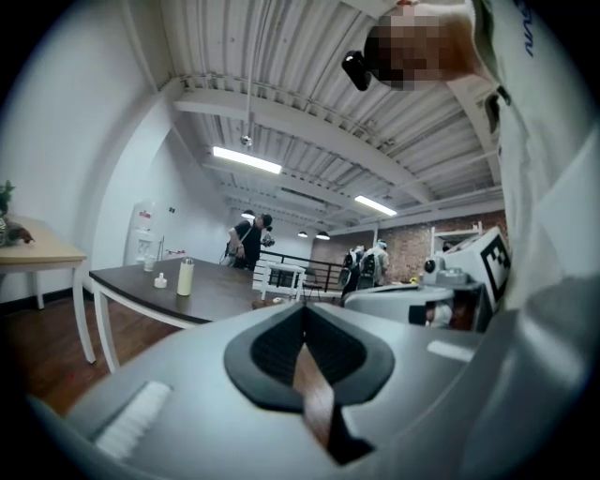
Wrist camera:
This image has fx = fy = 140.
the spot at pixel (206, 125) vs the spot at pixel (305, 166) nearer: the spot at pixel (206, 125)
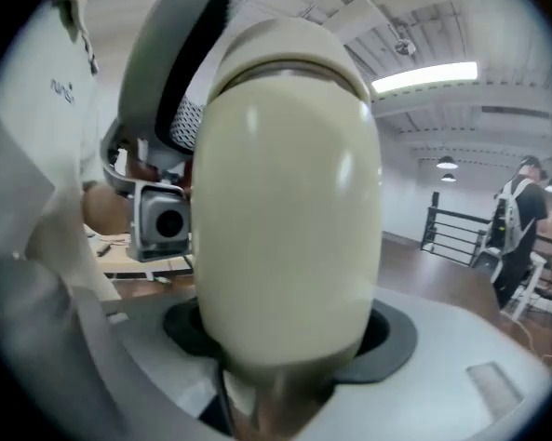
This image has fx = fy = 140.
the spot at pixel (390, 127) vs the spot at pixel (402, 268) nearer: the spot at pixel (402, 268)
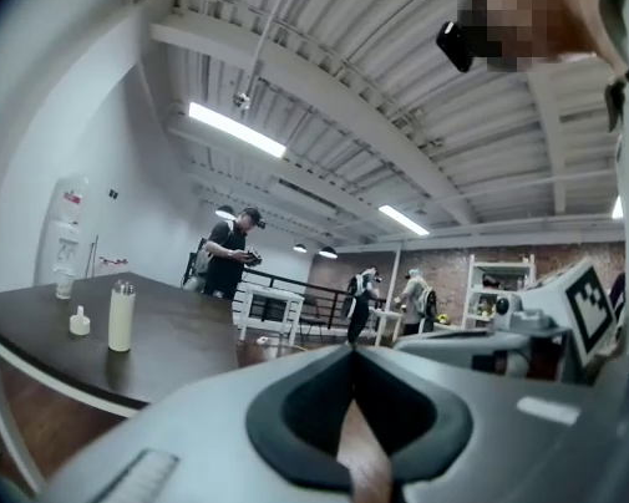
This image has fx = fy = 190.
the spot at pixel (307, 176) vs the spot at pixel (452, 207) nearer: the spot at pixel (452, 207)
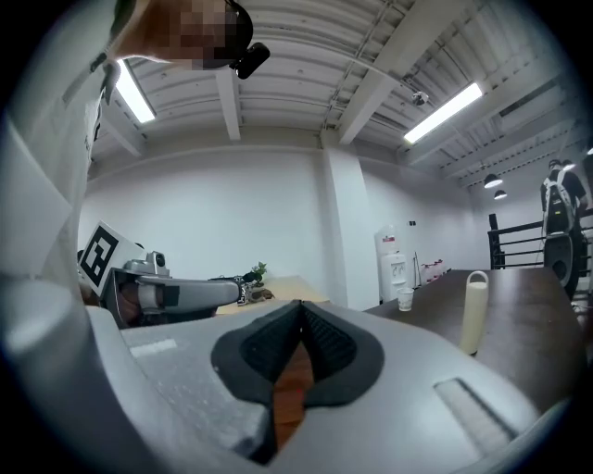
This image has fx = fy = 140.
the spot at pixel (365, 272) vs the spot at pixel (408, 252) nearer: the spot at pixel (365, 272)
